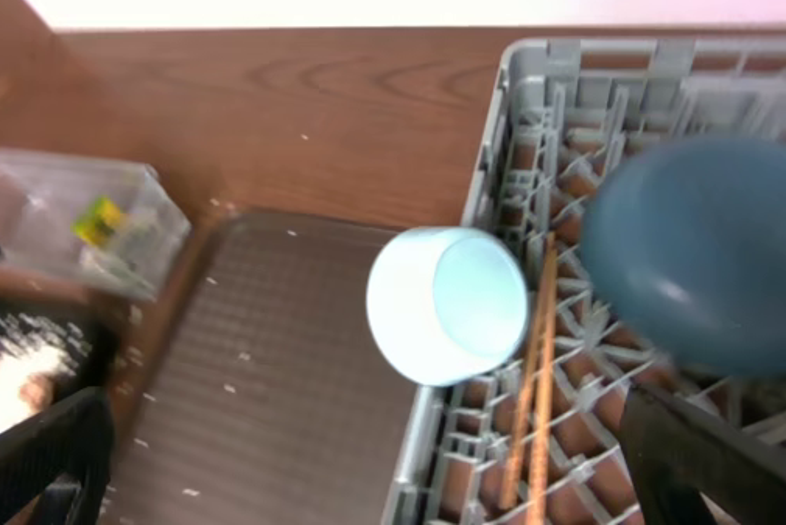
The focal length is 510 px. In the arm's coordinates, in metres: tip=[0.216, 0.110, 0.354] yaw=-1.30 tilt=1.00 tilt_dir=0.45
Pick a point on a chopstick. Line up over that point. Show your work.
Chopstick: at (547, 282)
Where the gripper would land: (488, 519)
Gap right in the picture ≈ 0.074 m
Gap up in the picture ≈ 0.186 m
Picture right, in the arm's axes = (cos(yaw), sin(yaw)) = (cos(-1.30), sin(-1.30)) = (0.267, -0.964)
Picture up, in the arm's axes = (-sin(yaw), cos(yaw)) = (0.964, 0.267)
Move = gap right × picture right + gap up × picture up = 0.074 × (0.267, -0.964) + 0.186 × (0.964, 0.267) = (0.199, -0.022) m
New position = tip + move = (0.216, 0.110) + (0.199, -0.022) = (0.415, 0.088) m
Distance to move = √(0.199² + (-0.022)²) = 0.200 m
Lined up before moving (within 0.02 m)? 0.200 ≥ 0.02, so no
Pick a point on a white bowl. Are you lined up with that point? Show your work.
White bowl: at (447, 293)
Where the gripper would land: (488, 519)
Gap right in the picture ≈ -0.002 m
Gap up in the picture ≈ 0.123 m
Picture right, in the arm's axes = (cos(yaw), sin(yaw)) = (cos(-1.30), sin(-1.30)) = (0.267, -0.964)
Picture up, in the arm's axes = (-sin(yaw), cos(yaw)) = (0.964, 0.267)
Move = gap right × picture right + gap up × picture up = -0.002 × (0.267, -0.964) + 0.123 × (0.964, 0.267) = (0.118, 0.035) m
New position = tip + move = (0.216, 0.110) + (0.118, 0.035) = (0.334, 0.145) m
Distance to move = √(0.118² + 0.035²) = 0.123 m
Lined up (within 0.02 m)? 0.123 ≥ 0.02, so no
